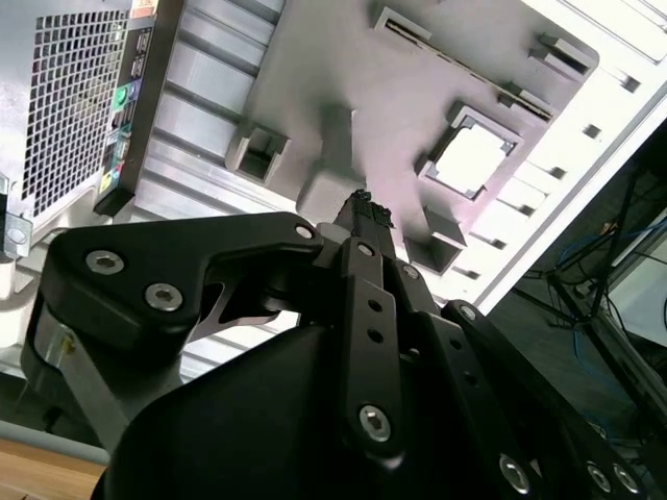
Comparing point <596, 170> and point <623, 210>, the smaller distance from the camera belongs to point <596, 170>.
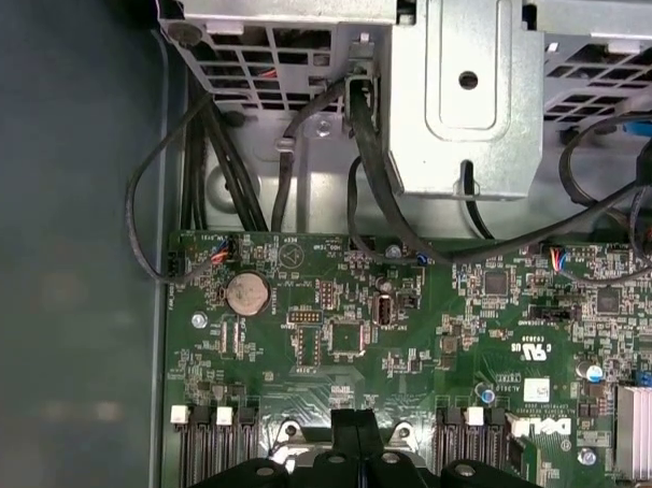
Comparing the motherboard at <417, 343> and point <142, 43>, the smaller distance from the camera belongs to point <142, 43>.
